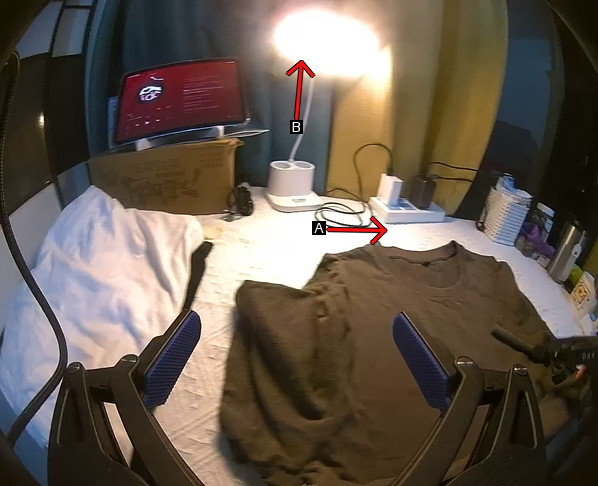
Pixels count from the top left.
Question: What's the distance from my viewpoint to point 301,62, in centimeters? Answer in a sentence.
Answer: Looking through the camera, point 301,62 is about 30.4 cm away.

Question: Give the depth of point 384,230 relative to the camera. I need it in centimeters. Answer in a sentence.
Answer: From the viewpoint of this photo, point 384,230 is 40.8 cm away.

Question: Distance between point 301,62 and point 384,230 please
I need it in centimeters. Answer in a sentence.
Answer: The real-world distance between point 301,62 and point 384,230 is approximately 34.4 cm.

